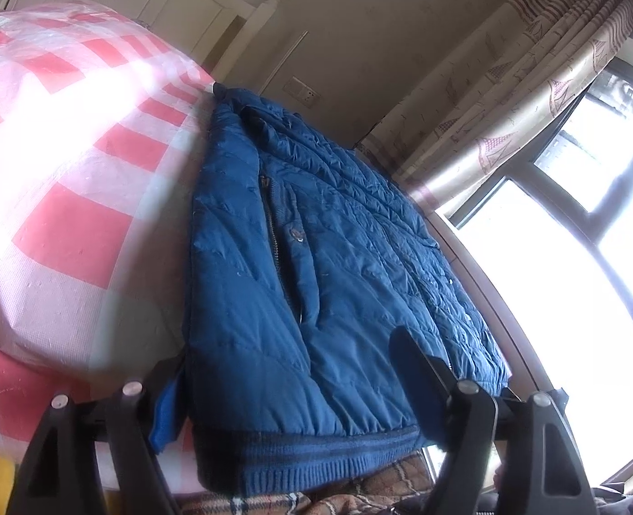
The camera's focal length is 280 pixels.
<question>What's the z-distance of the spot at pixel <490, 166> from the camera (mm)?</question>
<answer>Roughly 772mm.</answer>
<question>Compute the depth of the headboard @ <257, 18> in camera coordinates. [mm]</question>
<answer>I'd estimate 830mm.</answer>
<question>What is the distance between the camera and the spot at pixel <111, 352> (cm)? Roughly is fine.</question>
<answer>About 9cm.</answer>
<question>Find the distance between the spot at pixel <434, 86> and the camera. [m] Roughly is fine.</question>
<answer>Roughly 0.99m from the viewpoint.</answer>
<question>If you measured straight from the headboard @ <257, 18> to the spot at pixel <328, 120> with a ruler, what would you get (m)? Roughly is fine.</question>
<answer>About 0.63m.</answer>
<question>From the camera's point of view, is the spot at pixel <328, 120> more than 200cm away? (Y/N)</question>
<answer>N.</answer>
